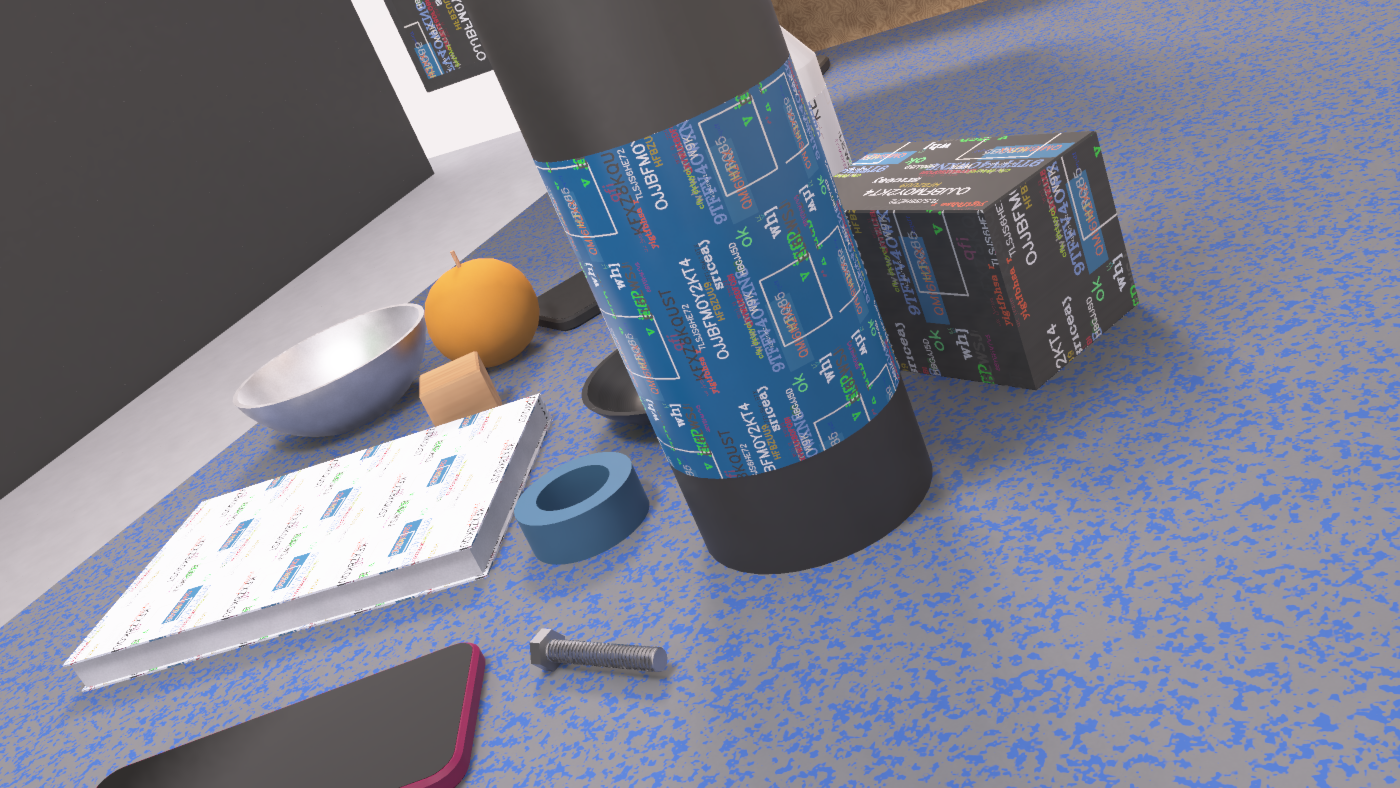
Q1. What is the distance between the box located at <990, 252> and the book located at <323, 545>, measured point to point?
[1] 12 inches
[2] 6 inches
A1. 1

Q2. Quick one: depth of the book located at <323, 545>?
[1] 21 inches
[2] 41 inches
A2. 1

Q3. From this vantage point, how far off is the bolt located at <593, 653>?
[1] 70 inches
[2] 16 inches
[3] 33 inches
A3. 2

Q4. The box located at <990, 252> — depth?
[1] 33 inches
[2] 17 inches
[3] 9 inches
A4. 2

